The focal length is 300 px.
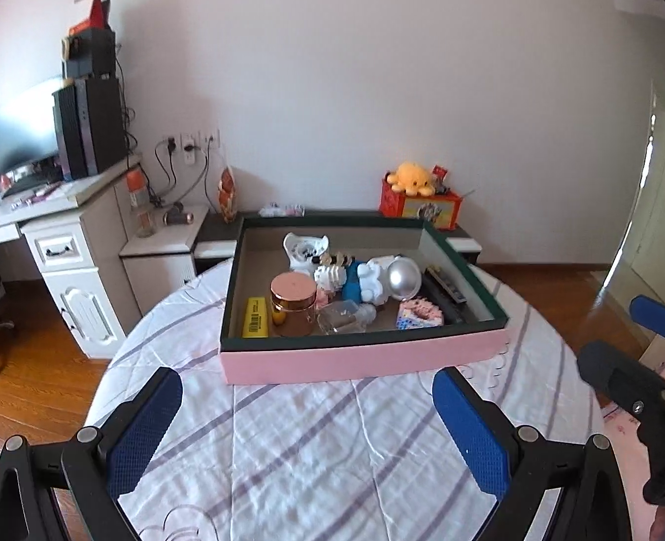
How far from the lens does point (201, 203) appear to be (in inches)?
50.28

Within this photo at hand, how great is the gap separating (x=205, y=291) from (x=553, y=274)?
2502 millimetres

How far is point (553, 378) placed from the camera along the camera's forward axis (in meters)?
0.27

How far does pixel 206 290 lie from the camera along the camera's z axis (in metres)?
0.36

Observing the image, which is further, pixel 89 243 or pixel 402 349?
pixel 89 243

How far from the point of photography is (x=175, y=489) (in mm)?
158

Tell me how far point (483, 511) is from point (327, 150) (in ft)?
4.36

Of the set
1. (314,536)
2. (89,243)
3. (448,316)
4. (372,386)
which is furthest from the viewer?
(89,243)

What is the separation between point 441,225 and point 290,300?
1.20 m

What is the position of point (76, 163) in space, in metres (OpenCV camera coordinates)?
(-0.898, -0.399, 0.741)

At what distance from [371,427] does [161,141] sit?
1.35 metres

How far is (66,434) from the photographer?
2.212 feet

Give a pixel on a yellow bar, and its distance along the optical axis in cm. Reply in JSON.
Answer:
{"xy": [255, 318], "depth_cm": 30.8}

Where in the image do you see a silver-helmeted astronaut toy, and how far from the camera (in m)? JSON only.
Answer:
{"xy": [403, 278], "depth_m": 0.330}

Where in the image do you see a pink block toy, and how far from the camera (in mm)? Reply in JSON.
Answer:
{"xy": [420, 313], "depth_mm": 325}

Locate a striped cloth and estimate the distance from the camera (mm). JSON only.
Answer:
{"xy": [312, 475], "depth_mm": 190}

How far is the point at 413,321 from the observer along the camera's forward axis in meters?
0.31

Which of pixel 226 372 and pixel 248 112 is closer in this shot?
pixel 226 372

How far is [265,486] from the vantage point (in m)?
0.18

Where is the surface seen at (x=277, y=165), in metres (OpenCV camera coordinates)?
(-0.237, -0.463, 1.268)

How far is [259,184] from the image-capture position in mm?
1298

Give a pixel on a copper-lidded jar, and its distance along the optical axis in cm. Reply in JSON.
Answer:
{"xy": [293, 298], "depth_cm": 28.1}
